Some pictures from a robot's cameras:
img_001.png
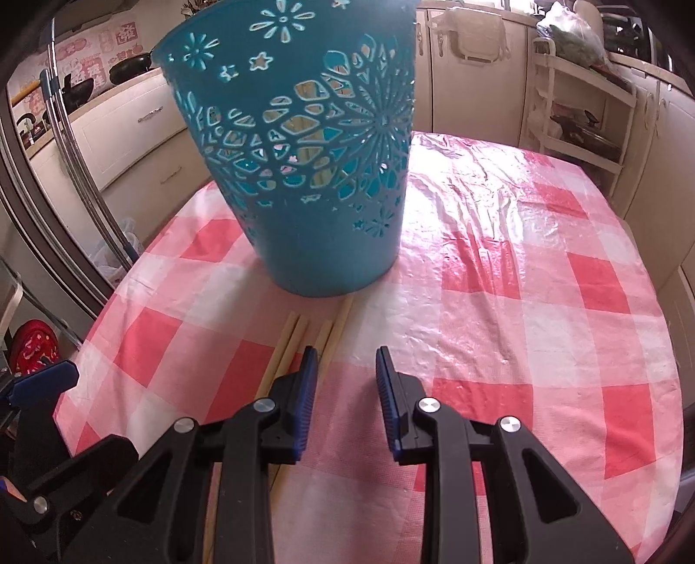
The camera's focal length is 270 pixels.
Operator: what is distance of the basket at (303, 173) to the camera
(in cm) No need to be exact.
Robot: 9 cm.
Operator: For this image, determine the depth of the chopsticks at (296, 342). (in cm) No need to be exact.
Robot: 14 cm.
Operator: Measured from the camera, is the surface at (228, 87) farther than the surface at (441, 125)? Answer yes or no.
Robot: No.
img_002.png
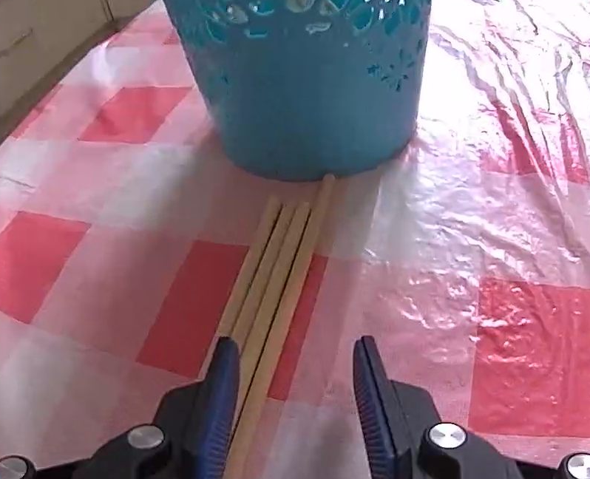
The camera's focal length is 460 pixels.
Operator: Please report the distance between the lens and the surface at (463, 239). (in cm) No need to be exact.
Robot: 16 cm.
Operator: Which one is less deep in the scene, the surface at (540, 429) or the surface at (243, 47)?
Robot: The surface at (540, 429).
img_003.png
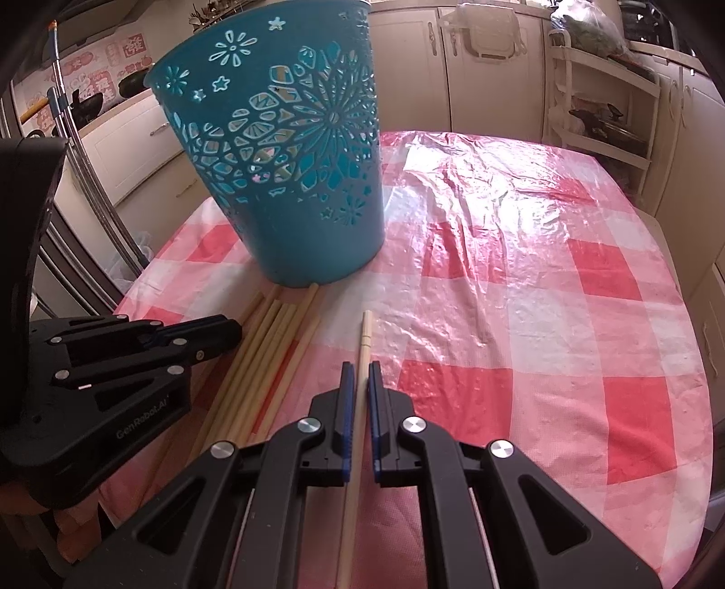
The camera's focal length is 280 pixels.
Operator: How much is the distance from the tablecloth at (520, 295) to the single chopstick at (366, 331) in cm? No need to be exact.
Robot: 9 cm.
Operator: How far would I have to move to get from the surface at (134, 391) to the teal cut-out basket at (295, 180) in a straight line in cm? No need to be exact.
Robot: 11 cm.
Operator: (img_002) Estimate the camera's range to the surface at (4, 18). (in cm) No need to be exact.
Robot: 95 cm.
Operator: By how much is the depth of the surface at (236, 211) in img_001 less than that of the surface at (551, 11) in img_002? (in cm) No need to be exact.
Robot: 16 cm.
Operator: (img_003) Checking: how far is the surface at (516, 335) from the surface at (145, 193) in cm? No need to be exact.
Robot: 128 cm.
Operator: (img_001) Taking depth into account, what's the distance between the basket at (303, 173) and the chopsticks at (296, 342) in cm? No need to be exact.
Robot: 9 cm.
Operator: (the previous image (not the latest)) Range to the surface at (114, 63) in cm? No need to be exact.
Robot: 30 cm.
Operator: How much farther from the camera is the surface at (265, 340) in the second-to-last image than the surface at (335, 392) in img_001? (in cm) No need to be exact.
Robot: 2 cm.
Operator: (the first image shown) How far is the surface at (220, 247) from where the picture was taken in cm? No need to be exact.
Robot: 21 cm.
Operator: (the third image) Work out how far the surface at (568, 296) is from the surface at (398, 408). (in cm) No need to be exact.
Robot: 13 cm.
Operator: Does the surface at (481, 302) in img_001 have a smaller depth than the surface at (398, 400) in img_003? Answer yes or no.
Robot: No.
